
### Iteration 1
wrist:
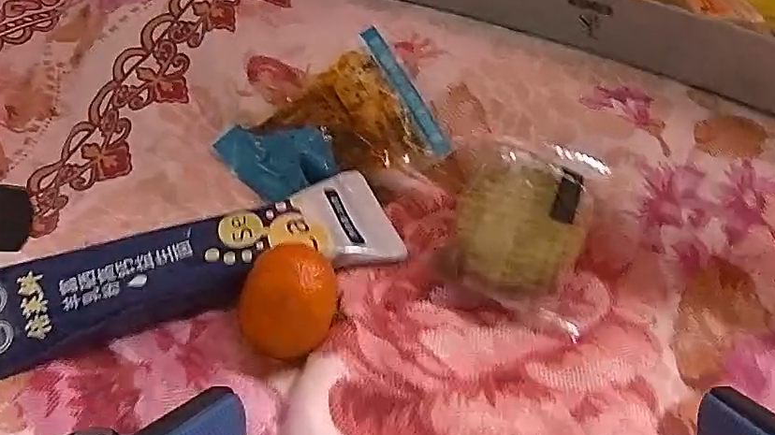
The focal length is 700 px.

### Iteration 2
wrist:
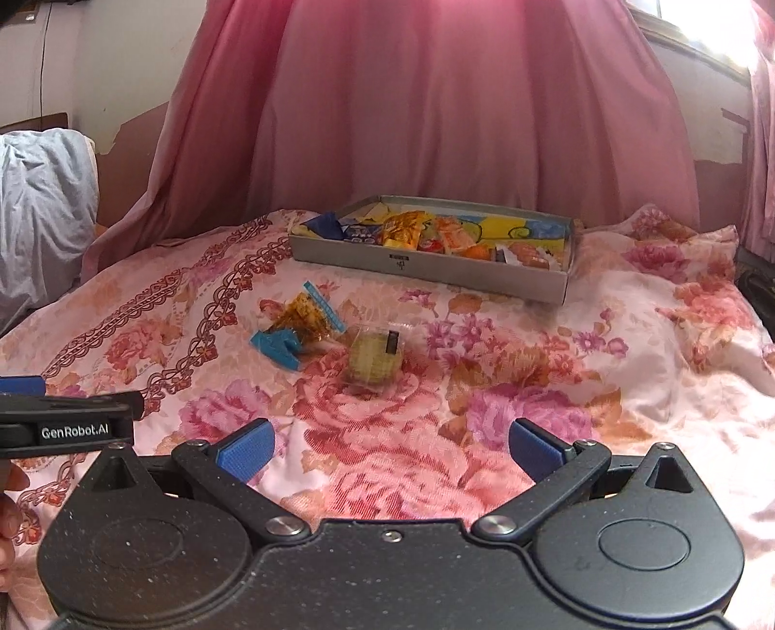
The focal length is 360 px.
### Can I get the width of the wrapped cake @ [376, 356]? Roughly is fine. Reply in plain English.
My estimate is 2 inches.

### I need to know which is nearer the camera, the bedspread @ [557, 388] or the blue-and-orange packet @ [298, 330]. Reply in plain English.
The bedspread sits closer.

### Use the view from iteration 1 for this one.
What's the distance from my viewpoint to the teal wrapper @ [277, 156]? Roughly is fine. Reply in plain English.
About 11 inches.

